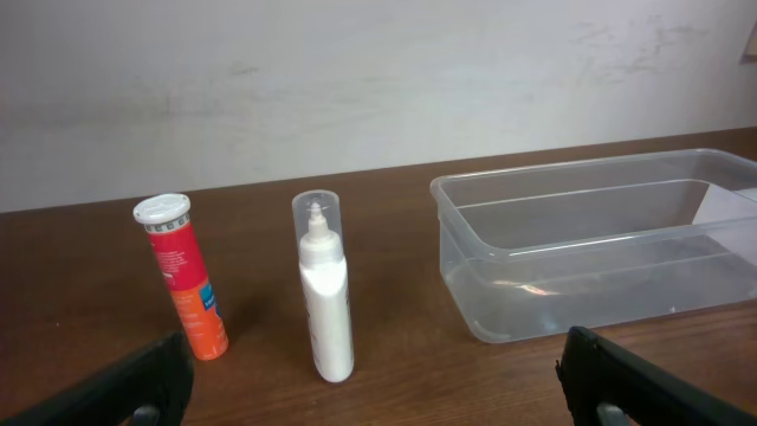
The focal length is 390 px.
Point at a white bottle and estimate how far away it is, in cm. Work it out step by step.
Position in the image: (322, 253)
Edges: (304, 294), (347, 290)
Span in pixels = sqrt((347 - 304)^2 + (294 - 290)^2) = 43 px
Actual span ≈ 2.7 cm
Depth = focal length * actual span / span in pixels = 390 * 2.7 / 43 = 24.5 cm
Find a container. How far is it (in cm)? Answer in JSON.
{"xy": [593, 243], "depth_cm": 26.7}
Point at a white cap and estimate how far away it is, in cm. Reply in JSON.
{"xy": [161, 208], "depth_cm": 25.0}
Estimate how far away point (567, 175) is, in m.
0.384
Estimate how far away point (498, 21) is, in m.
0.578
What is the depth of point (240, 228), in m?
0.497
